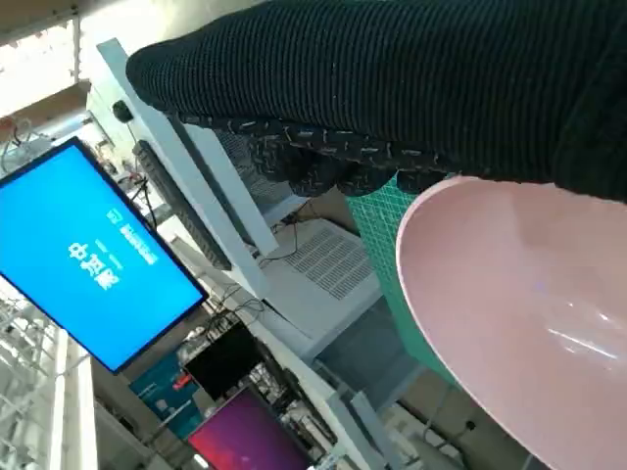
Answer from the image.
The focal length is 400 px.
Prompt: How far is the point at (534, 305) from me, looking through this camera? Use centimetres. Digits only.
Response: 20.6

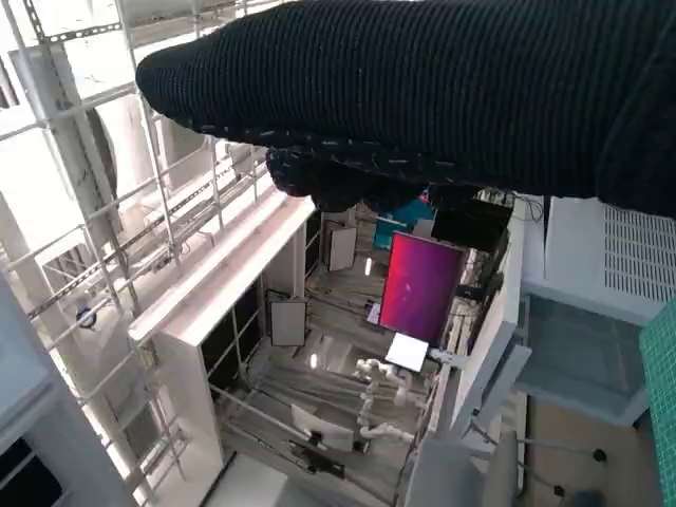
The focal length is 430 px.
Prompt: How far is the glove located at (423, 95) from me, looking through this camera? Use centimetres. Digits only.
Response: 6.4

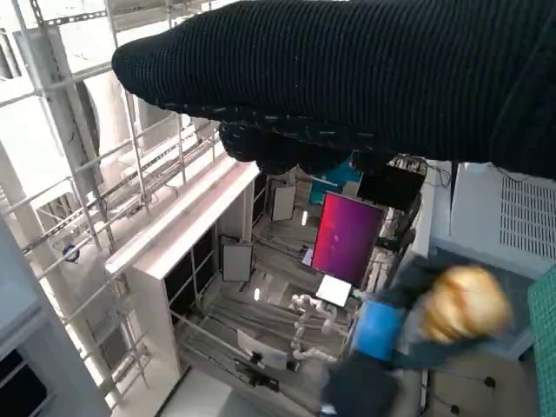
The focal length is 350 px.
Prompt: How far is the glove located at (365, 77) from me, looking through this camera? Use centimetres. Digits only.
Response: 7.0

